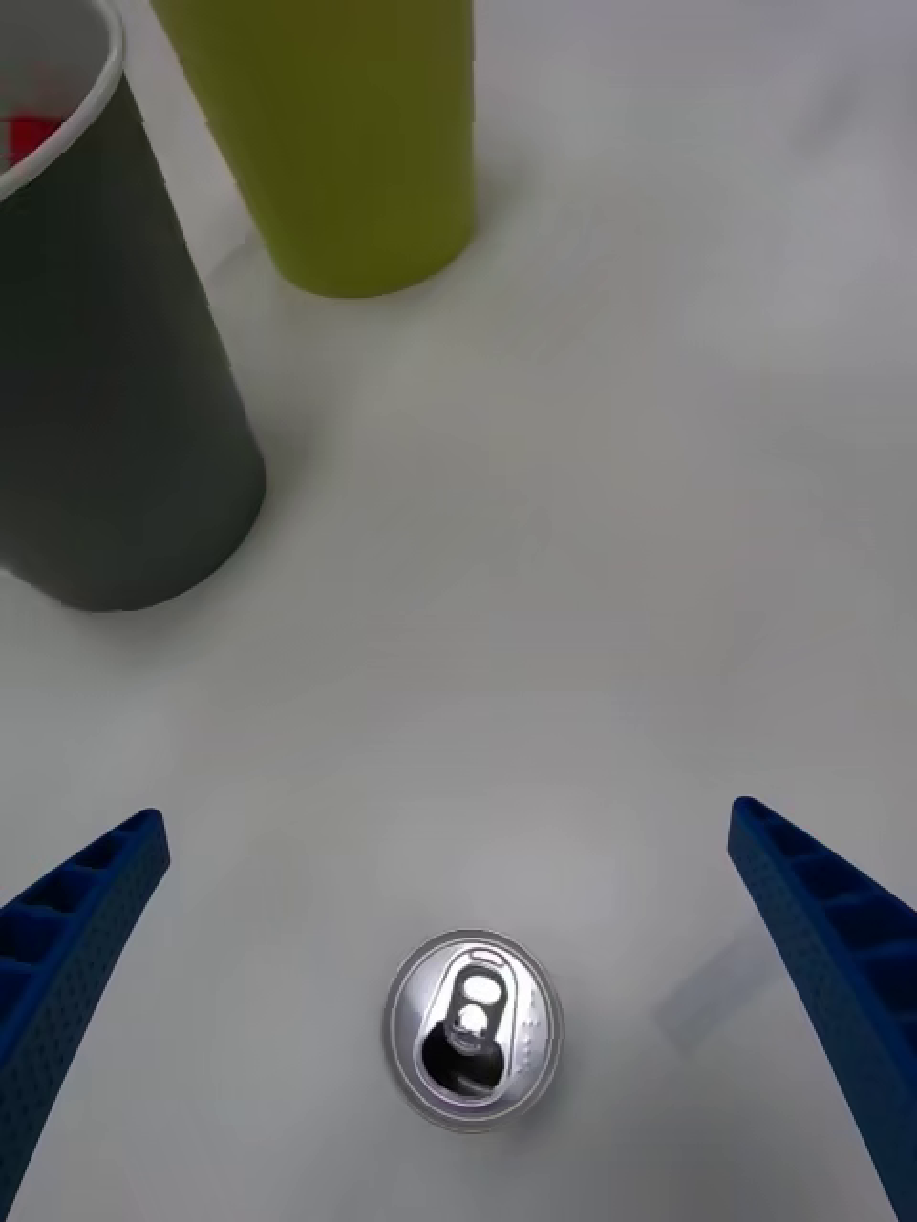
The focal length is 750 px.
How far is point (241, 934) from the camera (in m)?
0.334
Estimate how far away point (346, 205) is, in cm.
46.6
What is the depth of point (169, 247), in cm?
30.4
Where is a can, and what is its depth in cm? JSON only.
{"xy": [459, 1028], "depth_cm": 21.4}
